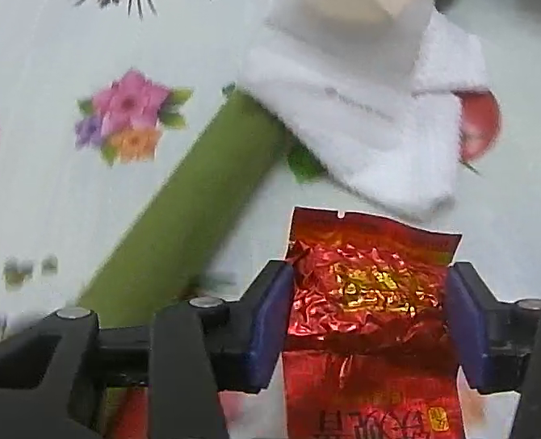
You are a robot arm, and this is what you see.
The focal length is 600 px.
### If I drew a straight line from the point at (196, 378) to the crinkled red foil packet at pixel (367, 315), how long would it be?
About 7.8 cm apart.

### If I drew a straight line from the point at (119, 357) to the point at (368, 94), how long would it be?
About 19.6 cm apart.

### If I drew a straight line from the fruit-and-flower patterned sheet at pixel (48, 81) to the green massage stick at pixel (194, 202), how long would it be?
About 13.3 cm apart.

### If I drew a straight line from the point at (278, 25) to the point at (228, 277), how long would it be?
About 10.8 cm apart.

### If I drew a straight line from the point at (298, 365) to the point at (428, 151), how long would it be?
About 14.3 cm apart.

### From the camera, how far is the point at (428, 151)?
The depth is 26.1 cm.

